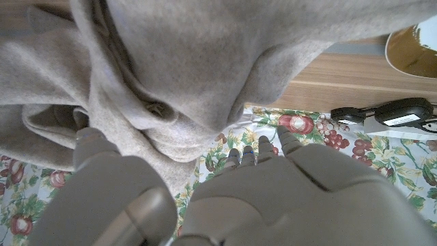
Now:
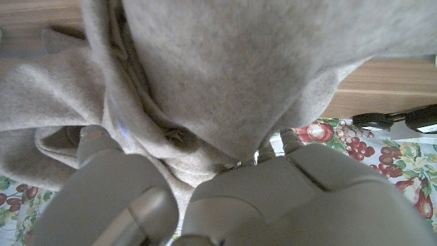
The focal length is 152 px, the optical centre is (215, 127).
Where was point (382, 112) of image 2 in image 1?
[356, 106]
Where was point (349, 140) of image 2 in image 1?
[327, 132]
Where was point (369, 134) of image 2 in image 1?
[345, 127]
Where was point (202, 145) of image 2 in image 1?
[179, 117]
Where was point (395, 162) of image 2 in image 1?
[366, 154]
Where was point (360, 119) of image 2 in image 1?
[337, 113]
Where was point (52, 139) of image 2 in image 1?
[39, 117]
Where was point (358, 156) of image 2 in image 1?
[335, 148]
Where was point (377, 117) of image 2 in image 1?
[351, 111]
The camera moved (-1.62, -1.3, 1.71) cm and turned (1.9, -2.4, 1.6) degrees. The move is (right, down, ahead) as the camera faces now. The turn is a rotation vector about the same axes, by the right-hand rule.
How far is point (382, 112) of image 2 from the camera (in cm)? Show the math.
Match in image 1: (356, 106)
Lens distortion: small
Corrected for the turn = (356, 106) rotated by (-1.9, 2.4, -1.6) degrees = (367, 106)
Shift in x = 367 - 382 = -15 px
Pixels from centre = 367 - 215 = 152 px
Depth = (focal length * move right - pixels from centre * move ahead) / shift = (152 * (-1.62) - 152 * 1.71) / (-15) = (-246.24 - 259.92) / (-15) = -506.16 / (-15) = 33.7 cm
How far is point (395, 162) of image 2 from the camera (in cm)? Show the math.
Match in image 1: (366, 154)
Lens distortion: small
Corrected for the turn = (366, 154) rotated by (-1.9, 2.4, -1.6) degrees = (381, 156)
Shift in x = 381 - 395 = -14 px
Pixels from centre = 381 - 215 = 166 px
Depth = (focal length * move right - pixels from centre * move ahead) / shift = (152 * (-1.62) - 166 * 1.71) / (-14) = (-246.24 - 283.86) / (-14) = -530.1 / (-14) = 37.9 cm
